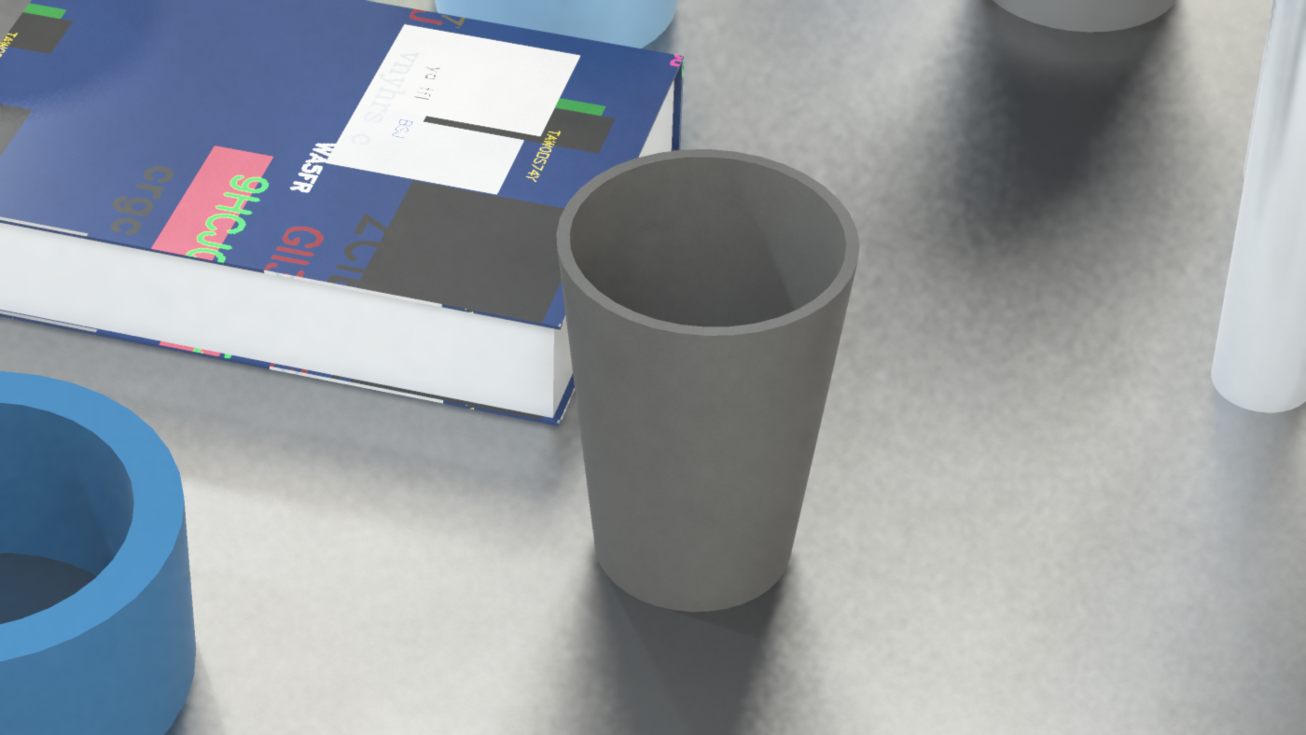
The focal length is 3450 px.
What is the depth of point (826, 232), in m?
0.797
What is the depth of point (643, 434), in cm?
78.4
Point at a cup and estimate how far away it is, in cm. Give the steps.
Pixel: (701, 396)
Edges: (696, 149), (752, 598)
Apparent span = √((752 − 696)² + (598 − 149)²) = 452 px
True span ≈ 10.8 cm
Depth = focal length × true span / apparent span = 3450 × 10.8 / 452 = 82.4 cm
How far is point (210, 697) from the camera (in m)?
0.798
